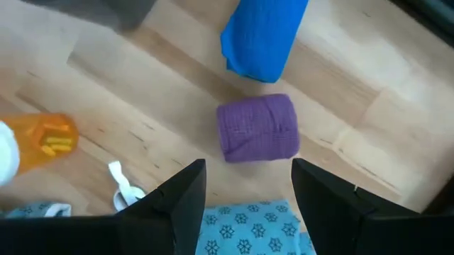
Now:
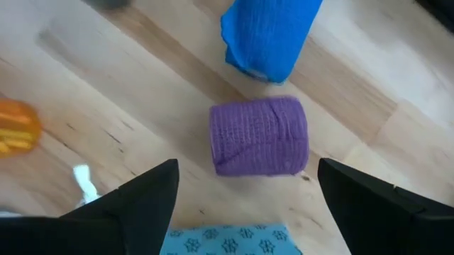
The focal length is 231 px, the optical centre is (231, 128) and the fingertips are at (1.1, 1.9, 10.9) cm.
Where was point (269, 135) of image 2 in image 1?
[266, 129]
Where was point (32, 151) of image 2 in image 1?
[73, 152]
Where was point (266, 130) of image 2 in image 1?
[263, 125]
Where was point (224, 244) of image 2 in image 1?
[236, 217]
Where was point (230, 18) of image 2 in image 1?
[227, 35]
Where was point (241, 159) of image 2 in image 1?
[245, 148]
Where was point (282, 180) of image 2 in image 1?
[280, 162]
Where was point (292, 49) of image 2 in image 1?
[281, 55]
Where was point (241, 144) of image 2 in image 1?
[244, 137]
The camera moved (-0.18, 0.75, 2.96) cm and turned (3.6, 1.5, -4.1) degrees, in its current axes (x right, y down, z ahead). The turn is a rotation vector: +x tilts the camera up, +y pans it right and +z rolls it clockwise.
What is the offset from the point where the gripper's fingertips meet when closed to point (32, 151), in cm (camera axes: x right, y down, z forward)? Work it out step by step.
Match in image 1: (73, 152)
Lens distortion: small
Corrected for the turn = (73, 152) rotated by (-3.6, -1.5, 4.1) degrees = (61, 155)
Disparity in x = 61 − 32 = 29 px
Pixels from centre = 61 − 231 = -170 px
Depth = (focal length × move right − pixels from centre × move ahead) ÷ disparity = (231 × (-0.18) − (-170) × 2.96) ÷ 29 = (-41.58 − (-503.2)) ÷ 29 = 461.62 ÷ 29 = 15.9 cm
Right of the camera ≈ -13.9 cm
Down from the camera ≈ 1.6 cm
From the fingertips = (right, down, depth) − fingertips = (-13.9, 1.6, 15.9) − (1.1, 1.9, 10.9) = (-15.0, -0.3, 5.0) cm
Between the fingers? no
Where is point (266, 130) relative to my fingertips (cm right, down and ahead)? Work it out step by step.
Match in image 1: (263, 125)
Lens distortion: small, but the parallax is too slight for a reliable depth
Depth by eye ≈ 12.1 cm
Right of the camera = (x − centre x) × depth ÷ focal length = (266 − 231) × 12.1 ÷ 231 = 1.8 cm
Down from the camera = (y − centre y) × depth ÷ focal length = (130 − 128) × 12.1 ÷ 231 = 0.1 cm
From the fingertips = (right, down, depth) − fingertips = (1.8, 0.1, 12.1) − (1.1, 1.9, 10.9) = (0.7, -1.8, 1.2) cm
Between the fingers? no
